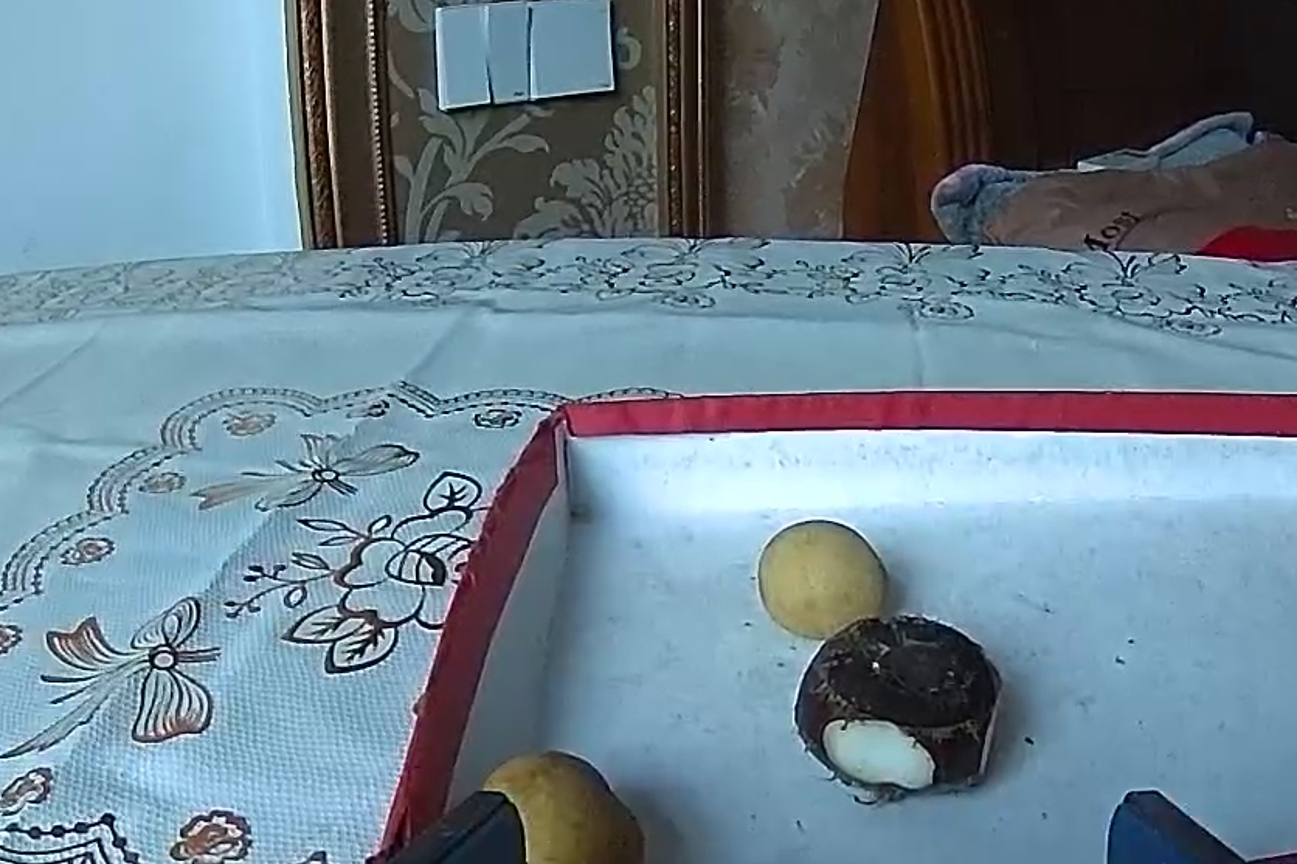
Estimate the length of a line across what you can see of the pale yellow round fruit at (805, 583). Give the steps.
Actual span ≈ 2.8 cm
Opposite edges: (764, 603), (873, 551)
Span in pixels = √((873 − 764)² + (603 − 551)²) = 121 px
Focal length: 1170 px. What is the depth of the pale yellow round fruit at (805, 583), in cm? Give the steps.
Distance from the camera = focal length × actual span / span in pixels = 1170 × 2.8 / 121 = 27.1 cm
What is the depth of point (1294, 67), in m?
1.759
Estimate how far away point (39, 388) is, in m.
0.445
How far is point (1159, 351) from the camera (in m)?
0.495
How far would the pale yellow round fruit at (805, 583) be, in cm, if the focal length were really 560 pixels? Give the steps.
Distance from the camera = focal length × actual span / span in pixels = 560 × 2.8 / 121 = 13.0 cm
